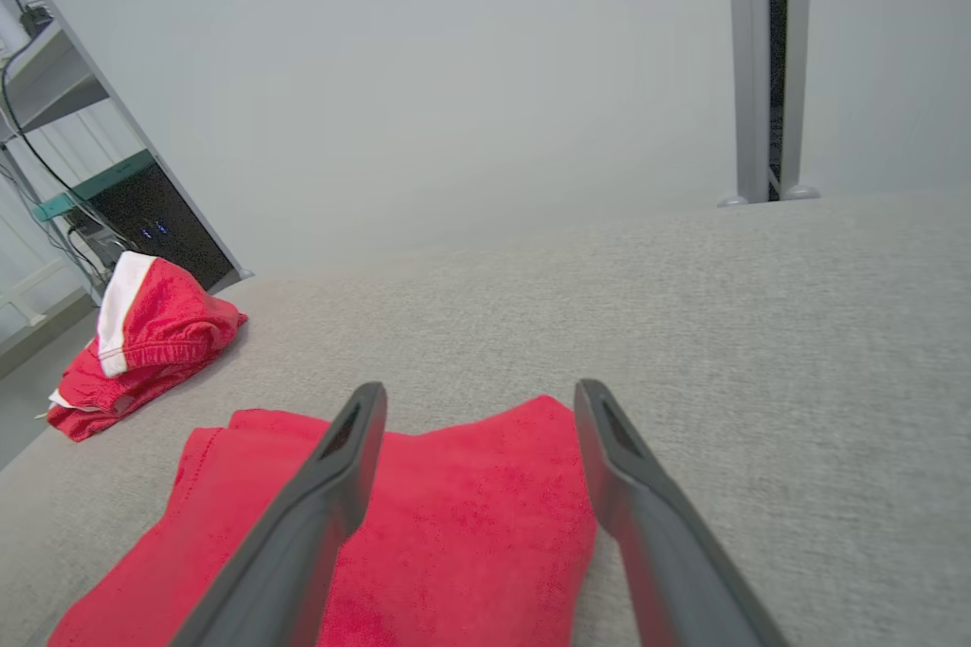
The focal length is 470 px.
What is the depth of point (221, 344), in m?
0.38
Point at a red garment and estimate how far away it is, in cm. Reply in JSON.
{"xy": [168, 326], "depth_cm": 35.3}
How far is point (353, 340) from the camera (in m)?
0.34
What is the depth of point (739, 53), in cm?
46.1
